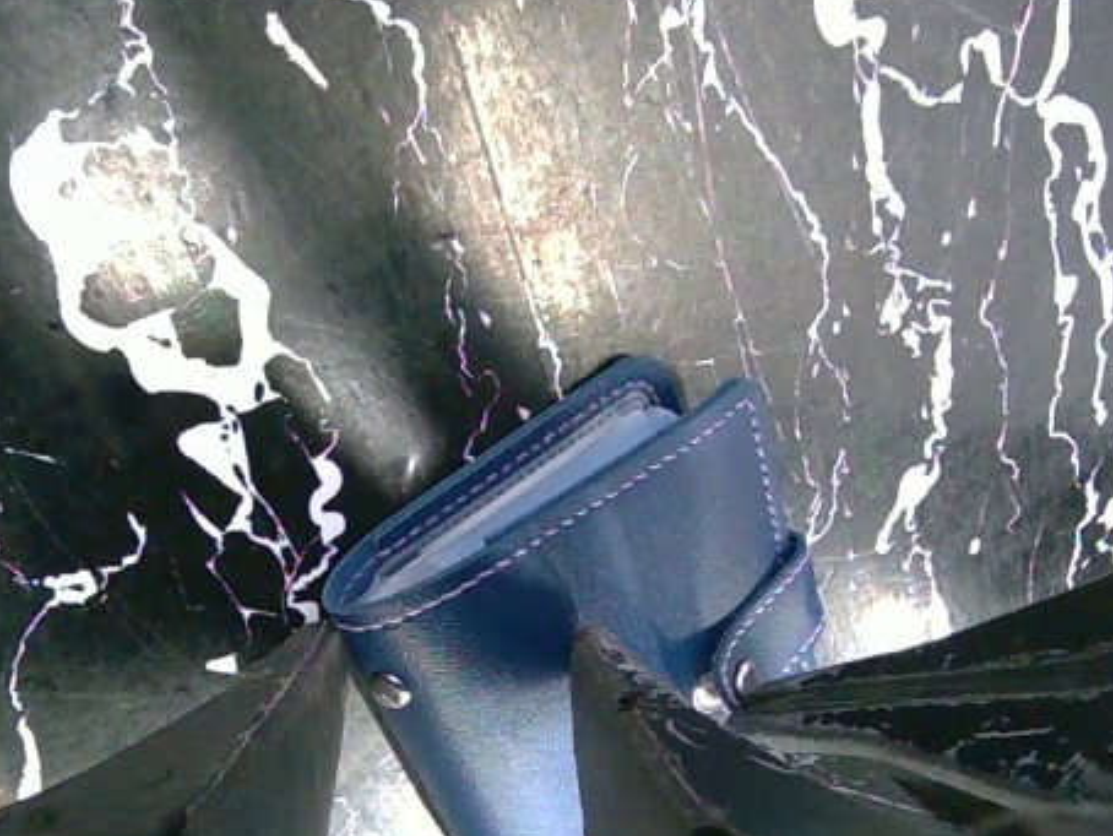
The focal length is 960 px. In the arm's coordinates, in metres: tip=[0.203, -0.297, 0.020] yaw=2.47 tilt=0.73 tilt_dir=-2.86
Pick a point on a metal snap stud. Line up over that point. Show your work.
Metal snap stud: at (388, 687)
Spot straight below the gripper: (452, 647)
Offset right in the image ≈ -0.011 m
Offset up in the image ≈ -0.004 m
Image right, in the arm's axes = (cos(yaw), sin(yaw)) = (cos(2.47), sin(2.47)) = (-0.783, 0.622)
Image up, in the arm's axes = (-sin(yaw), cos(yaw)) = (-0.622, -0.783)
Move = offset right · image right + offset up · image up = -0.011 · (-0.783, 0.622) + (-0.004) · (-0.622, -0.783) = (0.011, -0.004) m
Target = tip + move = (0.203, -0.297) + (0.011, -0.004) = (0.214, -0.301) m
Distance to move = √(0.011² + (-0.004)²) = 0.012 m
Lined up to begin with (within 0.02 m)? 0.012 < 0.02, so yes
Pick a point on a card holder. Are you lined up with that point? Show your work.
Card holder: at (621, 516)
Spot straight below the gripper: (452, 647)
Offset right in the image ≈ 0.025 m
Offset up in the image ≈ 0.021 m
Image right, in the arm's axes = (cos(yaw), sin(yaw)) = (cos(2.47), sin(2.47)) = (-0.783, 0.622)
Image up, in the arm's axes = (-sin(yaw), cos(yaw)) = (-0.622, -0.783)
Move = offset right · image right + offset up · image up = 0.025 · (-0.783, 0.622) + 0.021 · (-0.622, -0.783) = (-0.033, -0.001) m
Target = tip + move = (0.203, -0.297) + (-0.033, -0.001) = (0.170, -0.298) m
Distance to move = √((-0.033)² + (-0.001)²) = 0.033 m
Lined up (within 0.02 m)? 0.033 ≥ 0.02, so no
